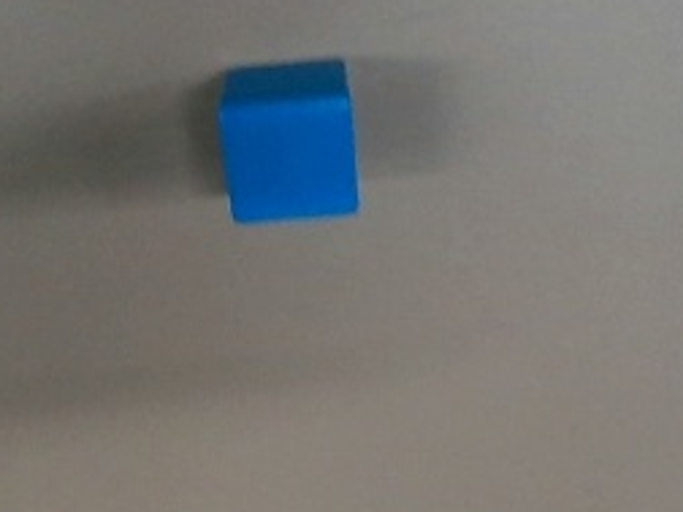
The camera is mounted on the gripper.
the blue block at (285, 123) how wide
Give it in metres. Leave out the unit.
0.049

